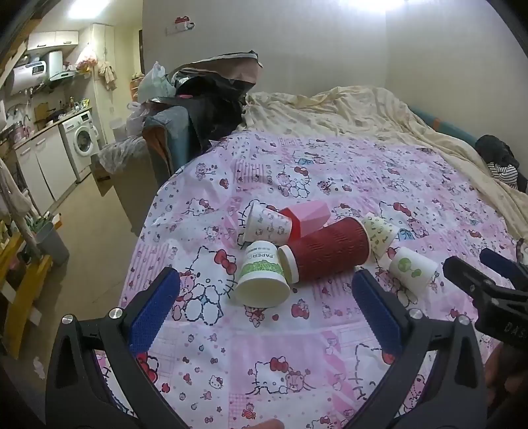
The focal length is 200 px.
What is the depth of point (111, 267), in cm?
88.2
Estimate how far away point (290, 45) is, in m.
1.18
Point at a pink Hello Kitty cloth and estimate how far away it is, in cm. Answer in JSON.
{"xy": [303, 362], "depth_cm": 19.9}
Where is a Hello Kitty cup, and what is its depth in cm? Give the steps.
Pixel: (268, 225)
Opposite edges: (247, 220), (290, 231)
Apparent span = √((290 − 247)² + (231 − 220)²) = 44 px
True span ≈ 7.4 cm
Distance from the camera = focal length × true span ÷ apparent span = 200 × 7.4 ÷ 44 = 33.6 cm
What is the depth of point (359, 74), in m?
1.30
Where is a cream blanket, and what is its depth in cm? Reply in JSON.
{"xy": [350, 111], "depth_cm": 117.6}
